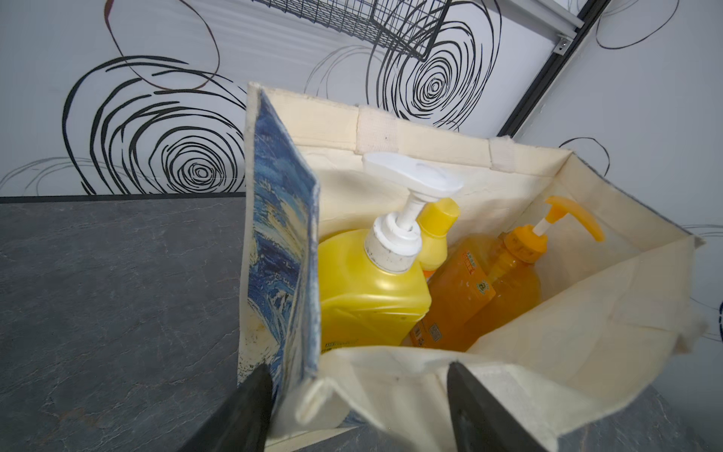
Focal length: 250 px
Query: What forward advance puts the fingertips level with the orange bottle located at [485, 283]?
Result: 0.154 m.
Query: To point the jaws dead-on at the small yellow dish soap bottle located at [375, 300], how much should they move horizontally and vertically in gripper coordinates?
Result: Right 0.010 m, down 0.024 m.
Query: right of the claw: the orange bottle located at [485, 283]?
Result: Yep.
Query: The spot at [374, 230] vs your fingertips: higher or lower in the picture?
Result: Higher.
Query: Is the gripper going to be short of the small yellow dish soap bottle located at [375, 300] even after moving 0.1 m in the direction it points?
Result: Nope.
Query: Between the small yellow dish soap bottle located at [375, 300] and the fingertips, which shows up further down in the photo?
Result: The fingertips.
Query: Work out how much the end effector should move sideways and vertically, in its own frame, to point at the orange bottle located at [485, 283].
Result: Right 0.135 m, down 0.082 m.
